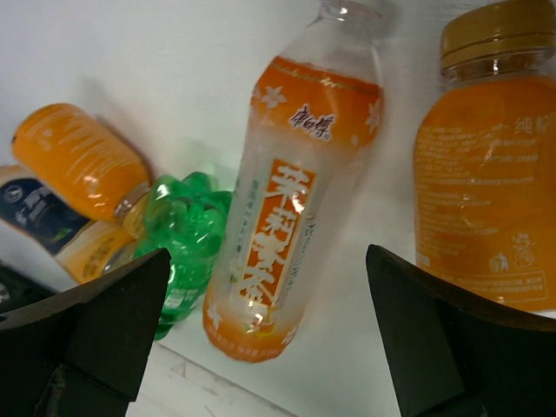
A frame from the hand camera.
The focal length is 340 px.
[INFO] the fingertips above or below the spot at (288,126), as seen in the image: below
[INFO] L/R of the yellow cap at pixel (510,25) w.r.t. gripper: right
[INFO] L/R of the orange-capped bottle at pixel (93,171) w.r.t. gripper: left
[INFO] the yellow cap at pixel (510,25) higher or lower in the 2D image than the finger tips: higher
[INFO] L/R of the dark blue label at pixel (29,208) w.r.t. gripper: left
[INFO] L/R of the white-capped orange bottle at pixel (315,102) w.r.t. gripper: right
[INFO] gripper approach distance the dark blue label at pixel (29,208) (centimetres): 11.3
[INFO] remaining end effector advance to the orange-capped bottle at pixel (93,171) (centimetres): 9.7
